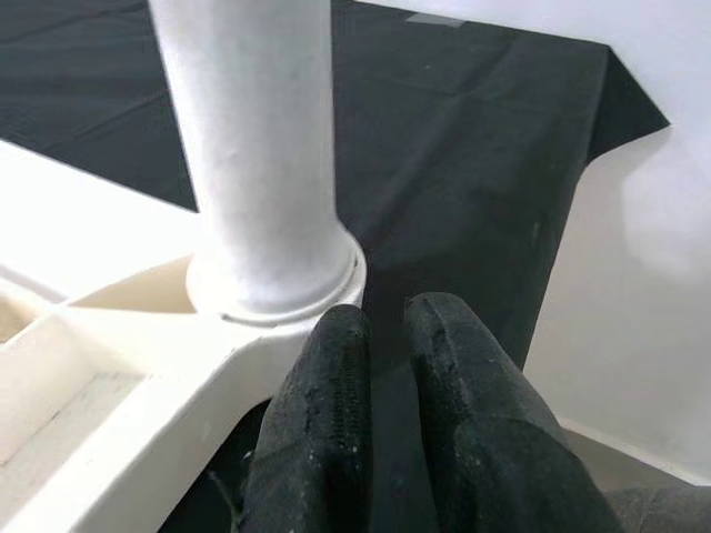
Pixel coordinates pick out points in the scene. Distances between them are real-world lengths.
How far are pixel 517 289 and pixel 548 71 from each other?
29.1 cm

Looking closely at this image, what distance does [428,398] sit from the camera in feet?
0.240

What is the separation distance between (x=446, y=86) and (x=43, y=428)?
0.386 m

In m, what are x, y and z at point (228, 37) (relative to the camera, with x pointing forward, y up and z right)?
(0.117, 0.061, -0.035)

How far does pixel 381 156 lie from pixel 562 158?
0.136 meters

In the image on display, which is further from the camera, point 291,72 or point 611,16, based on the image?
point 611,16

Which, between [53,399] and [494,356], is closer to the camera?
[494,356]

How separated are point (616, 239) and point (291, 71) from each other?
1.928 ft

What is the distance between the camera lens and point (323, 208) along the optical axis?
15.9 centimetres

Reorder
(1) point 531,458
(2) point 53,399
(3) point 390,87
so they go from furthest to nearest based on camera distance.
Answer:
1. (3) point 390,87
2. (2) point 53,399
3. (1) point 531,458

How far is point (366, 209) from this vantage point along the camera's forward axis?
0.290 m

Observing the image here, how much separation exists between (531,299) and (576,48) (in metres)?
0.356

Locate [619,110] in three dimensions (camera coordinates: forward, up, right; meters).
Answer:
(0.493, 0.175, 0.279)

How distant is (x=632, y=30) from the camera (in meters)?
0.460

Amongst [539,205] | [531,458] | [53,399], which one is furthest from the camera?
[539,205]

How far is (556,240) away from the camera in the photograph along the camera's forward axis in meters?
0.287

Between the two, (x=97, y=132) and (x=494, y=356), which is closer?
(x=494, y=356)

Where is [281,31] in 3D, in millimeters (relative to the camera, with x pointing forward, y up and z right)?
(120, 64, -22)

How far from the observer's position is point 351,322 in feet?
0.291

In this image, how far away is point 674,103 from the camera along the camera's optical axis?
1.574 ft

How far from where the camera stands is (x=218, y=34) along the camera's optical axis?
0.116m

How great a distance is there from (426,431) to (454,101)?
1.212ft

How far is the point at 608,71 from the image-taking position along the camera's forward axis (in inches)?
18.83
